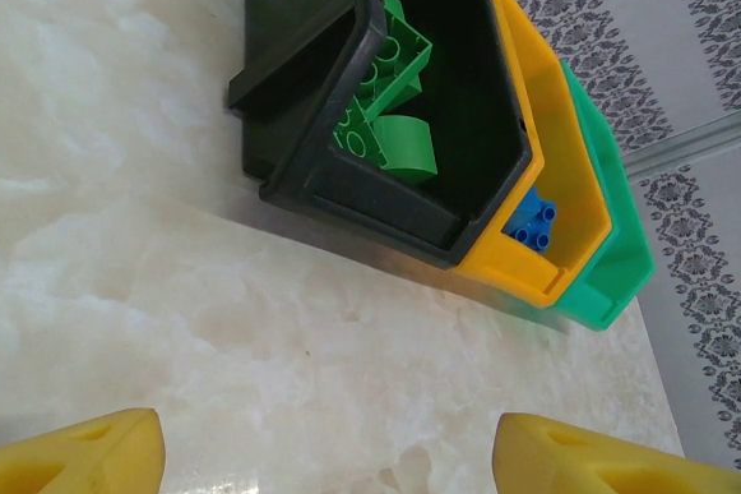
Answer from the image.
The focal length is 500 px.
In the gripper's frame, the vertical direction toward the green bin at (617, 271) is down.
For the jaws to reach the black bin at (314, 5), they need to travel 0.006 m to the left, 0.073 m up and 0.138 m forward.
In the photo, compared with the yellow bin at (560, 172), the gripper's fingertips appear lower.
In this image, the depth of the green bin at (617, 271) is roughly 0.409 m.
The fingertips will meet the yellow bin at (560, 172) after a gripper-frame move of 0.156 m to the right, 0.027 m down and 0.258 m forward.
